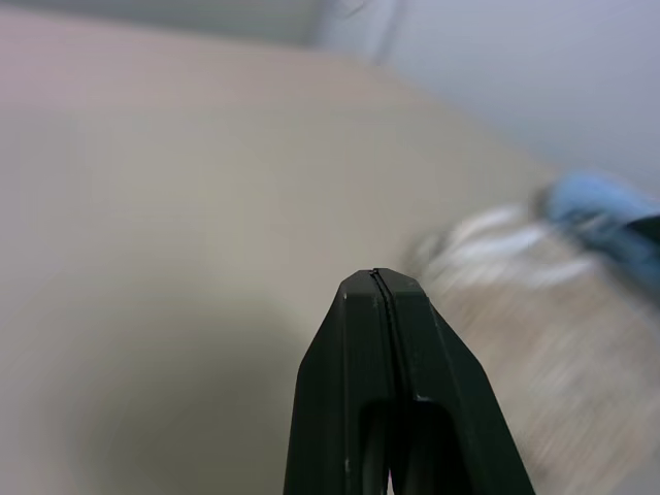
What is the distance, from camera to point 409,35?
2.767 feet

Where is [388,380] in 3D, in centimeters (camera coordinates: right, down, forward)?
(0.9, 1.9, 6.0)

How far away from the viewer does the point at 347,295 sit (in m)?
0.075

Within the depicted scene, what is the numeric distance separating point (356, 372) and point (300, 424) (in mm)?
11

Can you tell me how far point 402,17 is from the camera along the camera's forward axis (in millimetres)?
839

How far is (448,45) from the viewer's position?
0.824 m

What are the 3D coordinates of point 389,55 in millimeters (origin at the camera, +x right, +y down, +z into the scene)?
(128, -417, 868)

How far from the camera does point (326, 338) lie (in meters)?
0.070

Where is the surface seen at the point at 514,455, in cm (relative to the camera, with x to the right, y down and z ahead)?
(2.5, 2.9, 5.5)

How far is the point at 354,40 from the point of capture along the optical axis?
886mm

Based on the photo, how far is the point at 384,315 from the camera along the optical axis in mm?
71

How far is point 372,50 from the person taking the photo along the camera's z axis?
2.878ft

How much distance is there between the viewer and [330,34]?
0.902m
